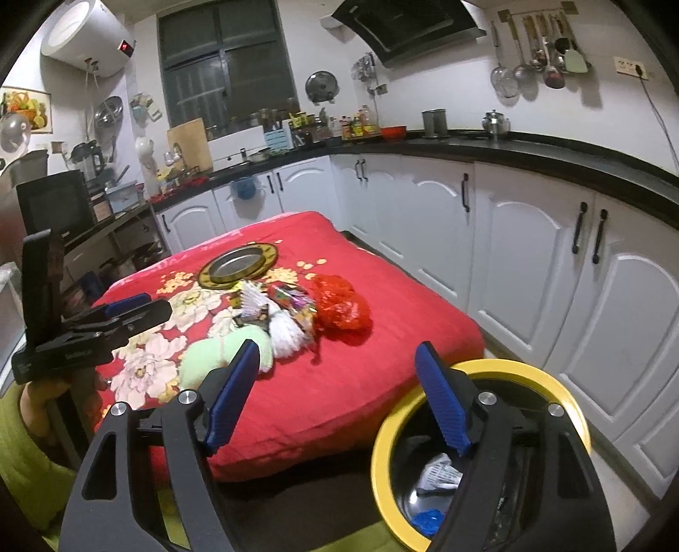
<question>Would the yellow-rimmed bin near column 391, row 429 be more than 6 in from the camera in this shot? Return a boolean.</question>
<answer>True</answer>
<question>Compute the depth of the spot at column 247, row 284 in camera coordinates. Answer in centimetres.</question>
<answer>37.6</answer>
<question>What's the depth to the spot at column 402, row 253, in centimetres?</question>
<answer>127.8</answer>
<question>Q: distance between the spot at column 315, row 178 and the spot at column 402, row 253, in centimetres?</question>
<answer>82.7</answer>
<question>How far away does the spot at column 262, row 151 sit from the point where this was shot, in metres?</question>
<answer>1.775</answer>
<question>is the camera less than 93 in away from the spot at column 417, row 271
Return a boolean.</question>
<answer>True</answer>
